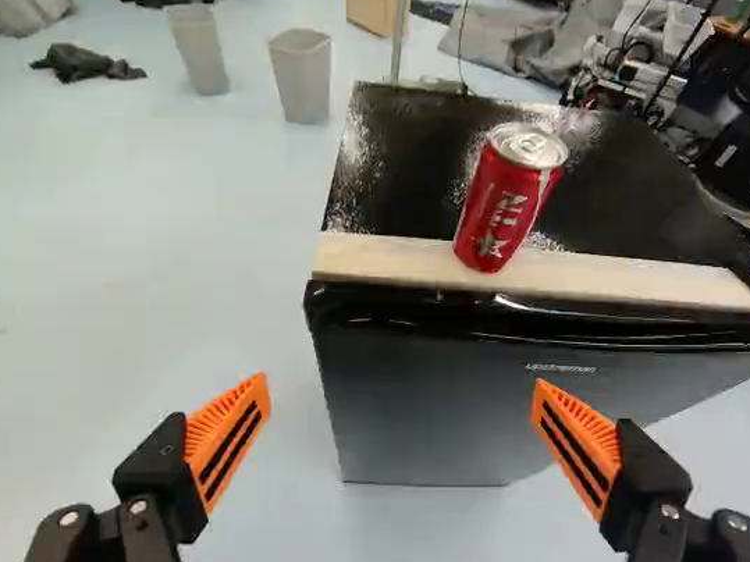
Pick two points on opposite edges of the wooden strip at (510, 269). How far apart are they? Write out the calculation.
Actual span ~ 42.4 cm
Edge pixels: (314, 254), (749, 288)
Span in the image = sqrt((749 - 314)**2 + (288 - 254)**2) = 436 px
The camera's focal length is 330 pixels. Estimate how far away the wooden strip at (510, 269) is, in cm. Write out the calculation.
Depth = focal length * actual span / span in the image = 330 * 42.4 / 436 = 32.1 cm
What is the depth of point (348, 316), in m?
0.277
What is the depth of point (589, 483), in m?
0.129
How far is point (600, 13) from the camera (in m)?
2.155
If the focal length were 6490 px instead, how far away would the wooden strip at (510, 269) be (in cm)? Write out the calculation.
Depth = focal length * actual span / span in the image = 6490 * 42.4 / 436 = 631.1 cm
